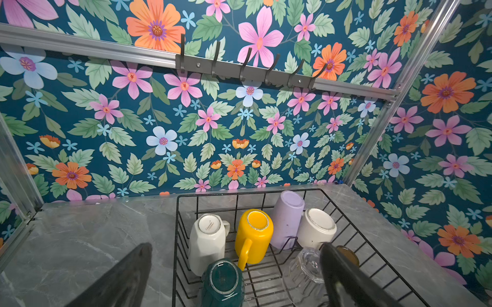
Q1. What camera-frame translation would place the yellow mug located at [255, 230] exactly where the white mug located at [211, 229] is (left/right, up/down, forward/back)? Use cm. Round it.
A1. 9 centimeters to the left, 1 centimeter up, 3 centimeters back.

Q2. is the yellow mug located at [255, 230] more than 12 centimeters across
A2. Nope.

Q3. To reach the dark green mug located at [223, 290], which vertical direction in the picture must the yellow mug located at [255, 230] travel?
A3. Down.

